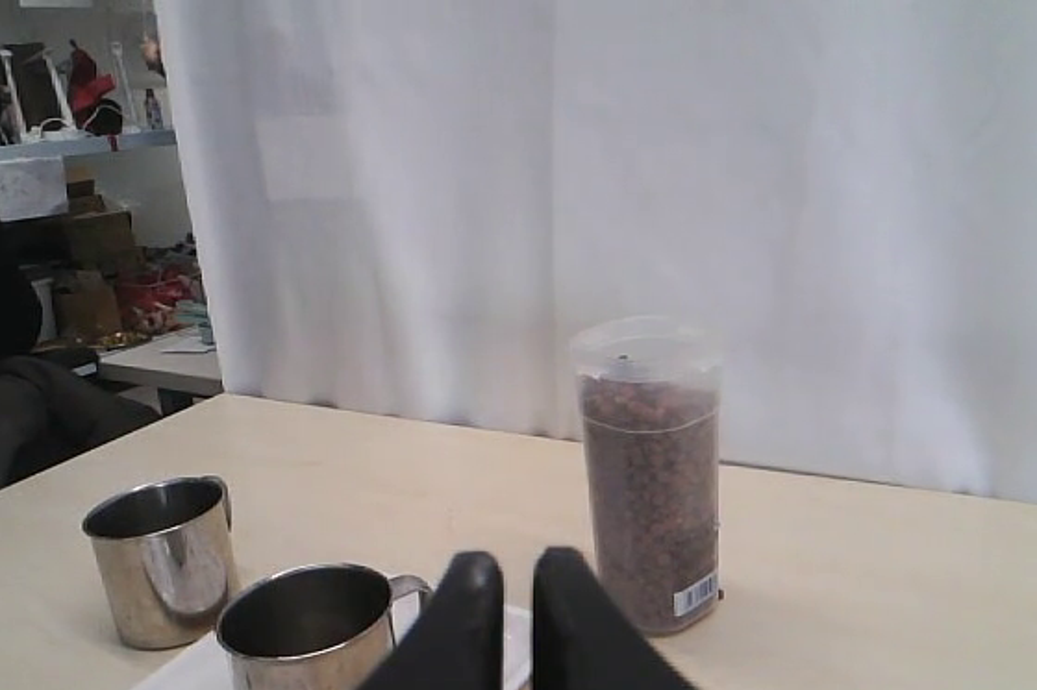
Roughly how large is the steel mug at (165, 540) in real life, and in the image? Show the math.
Actual span ≈ 10.0 cm
Opposite edges: (147, 484), (198, 637)
Apparent span = √((198 - 147)² + (637 - 484)²) = 161 px
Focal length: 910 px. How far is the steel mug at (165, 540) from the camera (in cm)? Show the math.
Distance = focal length · actual span / apparent span = 910 · 10.0 / 161 = 56.5 cm
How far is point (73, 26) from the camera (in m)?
2.007
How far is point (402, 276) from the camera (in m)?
0.843
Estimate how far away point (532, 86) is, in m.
0.707
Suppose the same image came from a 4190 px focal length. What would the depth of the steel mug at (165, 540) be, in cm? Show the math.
Distance = focal length · actual span / apparent span = 4190 · 10.0 / 161 = 260.2 cm
